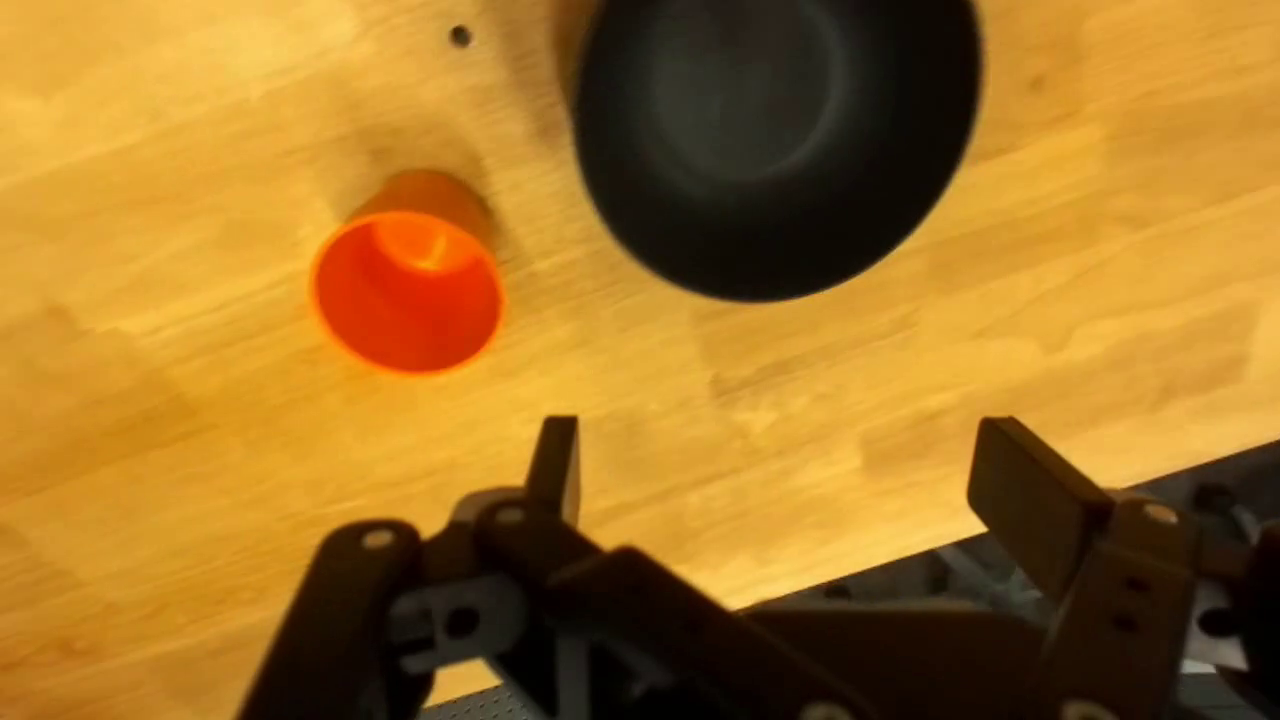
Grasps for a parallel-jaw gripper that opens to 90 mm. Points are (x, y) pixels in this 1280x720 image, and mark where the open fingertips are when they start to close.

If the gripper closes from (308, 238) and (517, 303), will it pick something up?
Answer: Yes

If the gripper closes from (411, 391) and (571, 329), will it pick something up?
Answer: No

